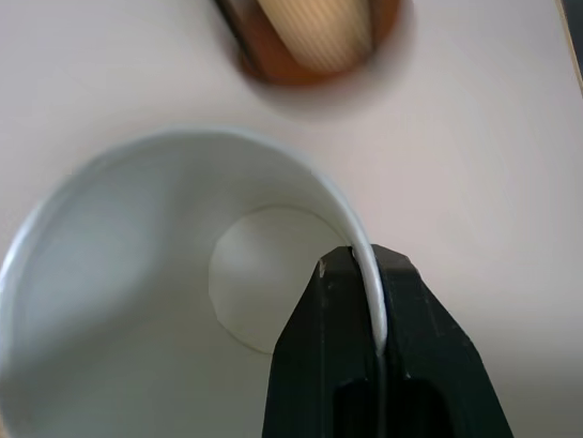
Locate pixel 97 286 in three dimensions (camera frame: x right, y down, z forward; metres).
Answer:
(-0.043, 0.015, 0.095)

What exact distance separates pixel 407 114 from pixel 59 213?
18.7cm

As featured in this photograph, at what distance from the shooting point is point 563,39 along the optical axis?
220 mm

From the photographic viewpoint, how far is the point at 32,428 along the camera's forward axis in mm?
73

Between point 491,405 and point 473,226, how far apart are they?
17.0 centimetres

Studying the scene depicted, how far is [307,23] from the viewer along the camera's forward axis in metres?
0.217

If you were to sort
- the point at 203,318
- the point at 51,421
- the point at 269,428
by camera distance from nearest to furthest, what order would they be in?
the point at 269,428 < the point at 51,421 < the point at 203,318

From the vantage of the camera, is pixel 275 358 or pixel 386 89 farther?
pixel 386 89

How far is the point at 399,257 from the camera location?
2.95 inches

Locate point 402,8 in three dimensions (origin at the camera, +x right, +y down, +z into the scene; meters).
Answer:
(0.062, -0.118, 0.234)

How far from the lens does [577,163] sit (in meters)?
0.207

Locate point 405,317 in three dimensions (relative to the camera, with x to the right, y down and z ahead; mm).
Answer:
(18, 15, 64)

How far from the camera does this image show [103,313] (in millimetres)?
97

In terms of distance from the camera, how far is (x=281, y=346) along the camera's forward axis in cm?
6.3

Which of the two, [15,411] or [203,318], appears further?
[203,318]

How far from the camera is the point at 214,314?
142 mm

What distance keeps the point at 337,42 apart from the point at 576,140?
13.4cm

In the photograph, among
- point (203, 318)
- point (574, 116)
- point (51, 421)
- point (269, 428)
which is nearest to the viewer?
point (269, 428)

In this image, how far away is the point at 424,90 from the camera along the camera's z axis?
0.225 m

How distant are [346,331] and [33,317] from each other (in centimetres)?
6.0

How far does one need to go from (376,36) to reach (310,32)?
38 millimetres
